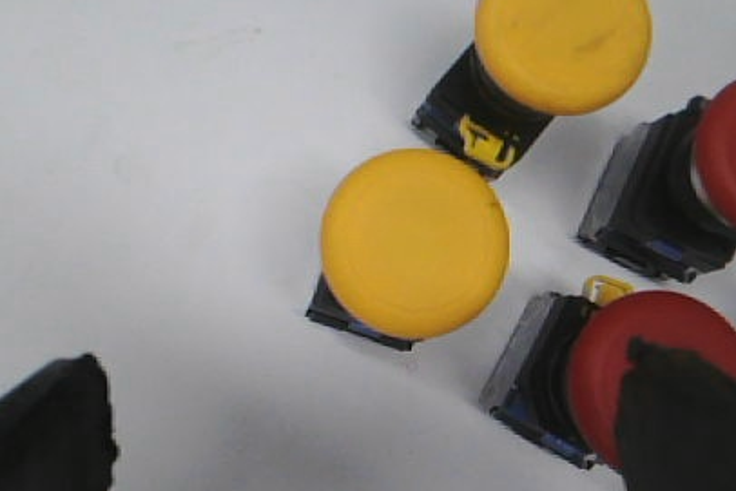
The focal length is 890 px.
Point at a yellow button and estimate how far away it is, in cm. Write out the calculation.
Position in the image: (412, 223)
Opposite edges: (347, 176), (481, 311)
Size in pixels = √((481 - 347)² + (311 - 176)²) = 190 px
True size ≈ 3.8 cm
Depth = focal length × true size / size in pixels = 890 × 3.8 / 190 = 17.8 cm
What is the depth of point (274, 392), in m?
0.242
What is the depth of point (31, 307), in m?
0.238
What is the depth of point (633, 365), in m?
0.114
